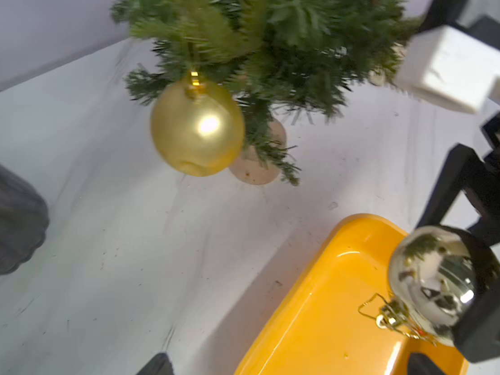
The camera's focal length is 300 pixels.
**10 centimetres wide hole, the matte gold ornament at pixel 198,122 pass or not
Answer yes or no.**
yes

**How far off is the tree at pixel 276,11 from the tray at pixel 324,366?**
29.7 centimetres

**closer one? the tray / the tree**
the tree

